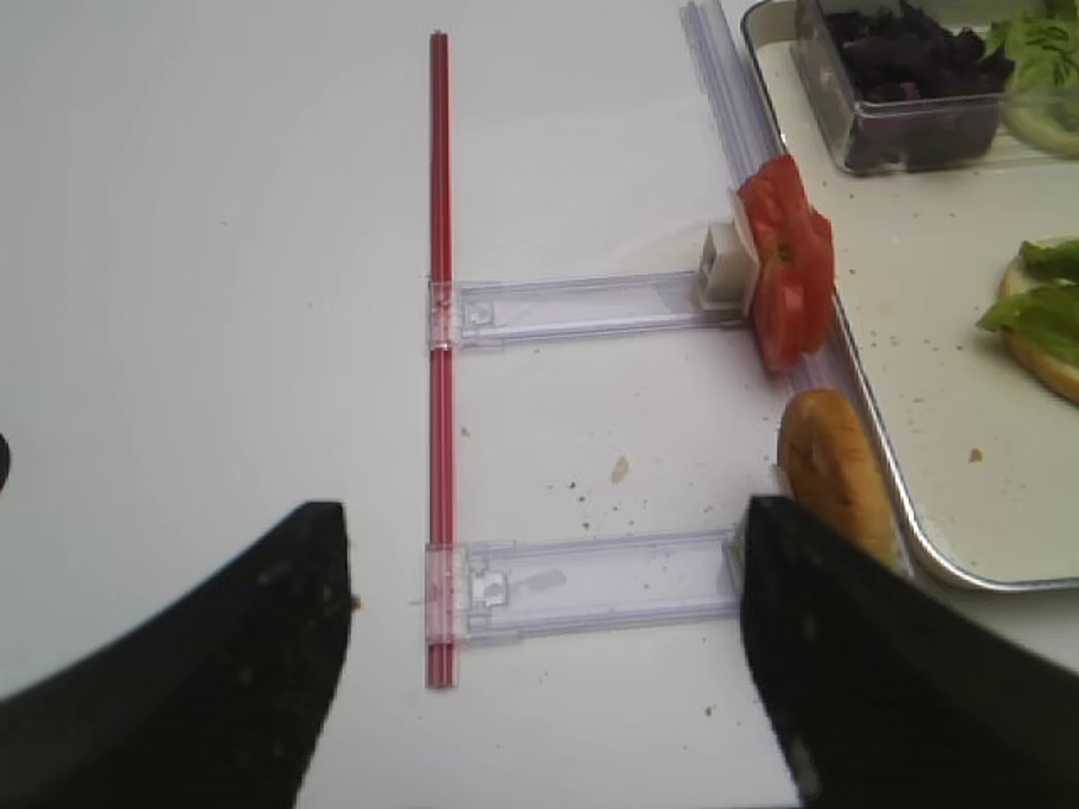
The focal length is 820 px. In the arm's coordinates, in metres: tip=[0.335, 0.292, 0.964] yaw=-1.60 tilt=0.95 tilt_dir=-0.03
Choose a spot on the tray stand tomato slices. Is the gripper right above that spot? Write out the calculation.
Tray stand tomato slices: pixel (791, 260)
Going straight down, the gripper lands at: (541, 764)
Error right in the picture ≈ 0.106 m
Error up in the picture ≈ 0.184 m
Picture right, in the arm's axes = (cos(yaw), sin(yaw)) = (cos(-1.60), sin(-1.60)) = (-0.029, -1.000)
Picture up, in the arm's axes = (-sin(yaw), cos(yaw)) = (1.000, -0.029)
Move = error right × picture right + error up × picture up = 0.106 × (-0.029, -1.000) + 0.184 × (1.000, -0.029) = (0.181, -0.111) m
Goal = tip + move = (0.335, 0.292) + (0.181, -0.111) = (0.516, 0.181) m
Distance to move = √(0.181² + (-0.111)²) = 0.212 m
Lined up (within 0.02 m)? 0.212 ≥ 0.02, so no
